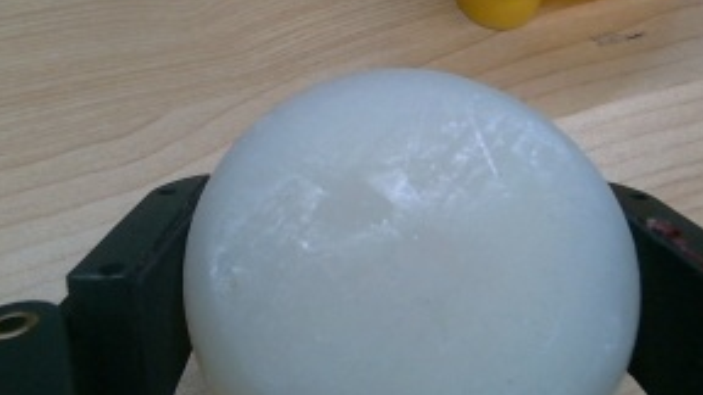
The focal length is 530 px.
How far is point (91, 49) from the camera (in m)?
0.169
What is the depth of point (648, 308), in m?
0.078
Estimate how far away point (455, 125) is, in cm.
7.6
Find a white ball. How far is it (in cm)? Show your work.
Pixel: (411, 286)
Opposite edges: (186, 271), (635, 271)
Apparent size = 635 - 186 = 449 px
Physical size: about 6.2 cm
Distance from the camera = focal length * physical size / apparent size = 530 * 6.2 / 449 = 7.3 cm
